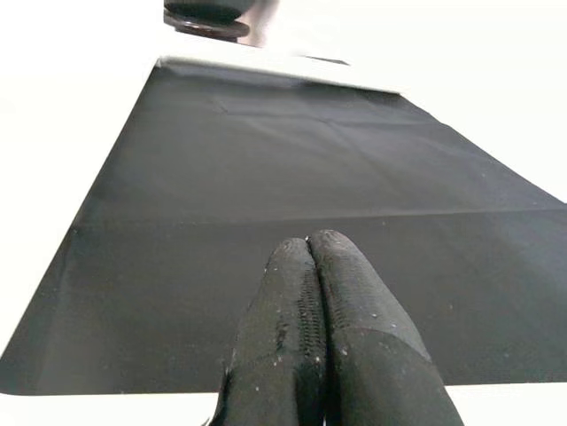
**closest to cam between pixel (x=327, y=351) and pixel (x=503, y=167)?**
pixel (x=327, y=351)

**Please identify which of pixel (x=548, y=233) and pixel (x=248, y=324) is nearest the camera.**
pixel (x=248, y=324)

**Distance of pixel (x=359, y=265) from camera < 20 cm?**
yes

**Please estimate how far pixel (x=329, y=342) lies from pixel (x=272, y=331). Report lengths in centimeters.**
1.0 cm

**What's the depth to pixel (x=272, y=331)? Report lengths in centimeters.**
6.1 cm

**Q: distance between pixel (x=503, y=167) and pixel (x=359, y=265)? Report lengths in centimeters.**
57.4 cm

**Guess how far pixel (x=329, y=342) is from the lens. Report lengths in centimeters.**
6.2 cm

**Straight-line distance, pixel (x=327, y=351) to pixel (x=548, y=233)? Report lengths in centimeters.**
45.2 cm

